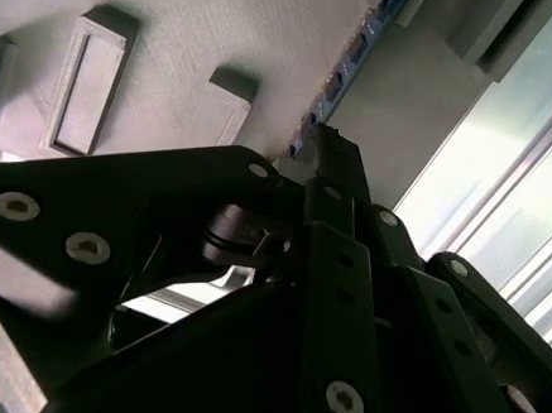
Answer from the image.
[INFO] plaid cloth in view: no
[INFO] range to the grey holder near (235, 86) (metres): 0.180
